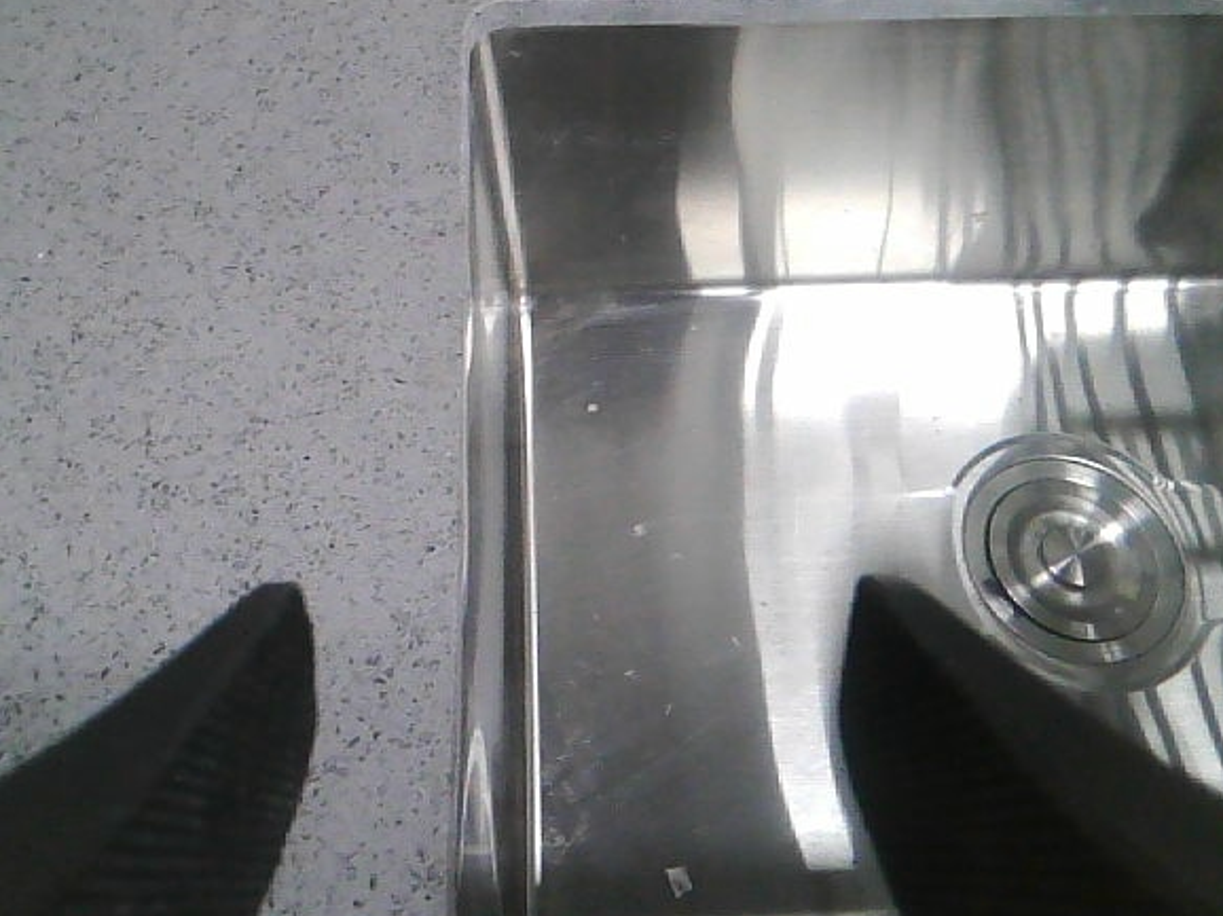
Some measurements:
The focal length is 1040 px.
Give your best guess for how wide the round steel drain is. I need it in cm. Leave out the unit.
11.1
